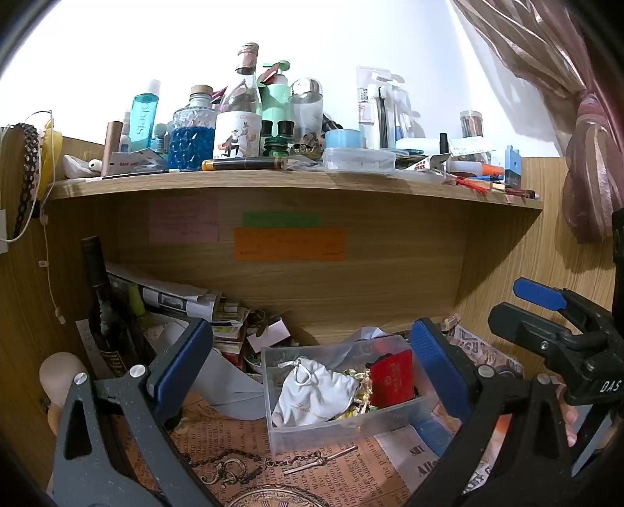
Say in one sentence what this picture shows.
A cluttered wooden desk nook with bottles and small items on a shelf, a clear plastic bin holding pouches below it, and black and blue gripper jaws in the foreground.
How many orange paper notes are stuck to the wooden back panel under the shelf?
One
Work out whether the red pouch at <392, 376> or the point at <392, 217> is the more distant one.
Looks like the point at <392, 217>.
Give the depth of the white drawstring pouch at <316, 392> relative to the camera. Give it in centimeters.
26.9 centimetres from the camera.
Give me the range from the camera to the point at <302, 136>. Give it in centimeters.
It's 29.2 centimetres away.
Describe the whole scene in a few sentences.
A curved wooden shelf against a white wall holds many bottles, containers and pens, with a tied-back curtain at the right. Below it, a clear plastic bin with a white drawstring pouch and a red item sits on a surface covered with a newspaper-like print, among papers and a dark bottle. Black gripper parts with blue pads reach in from the bottom and right.
